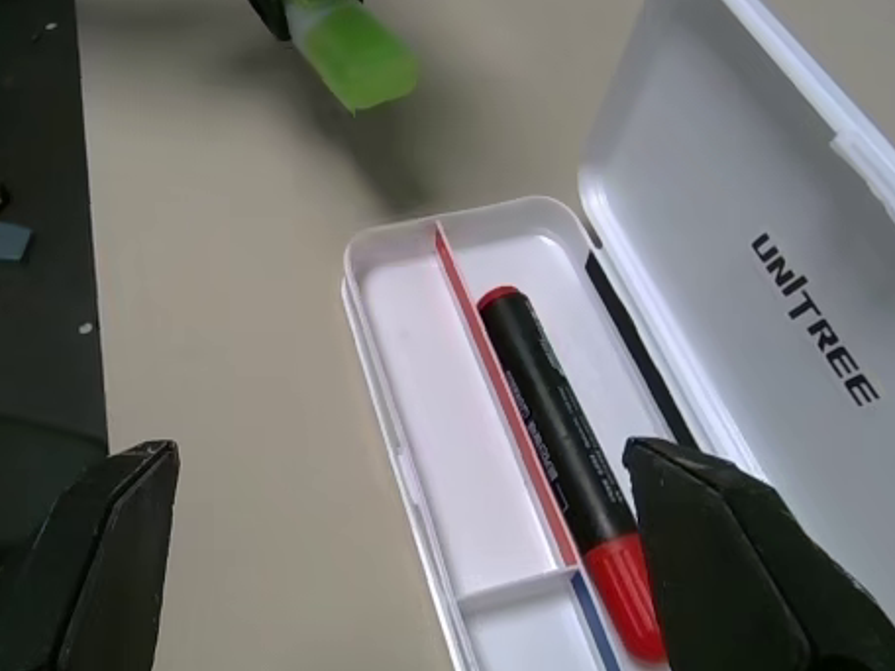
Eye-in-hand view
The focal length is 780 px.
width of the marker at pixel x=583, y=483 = 0.02 m
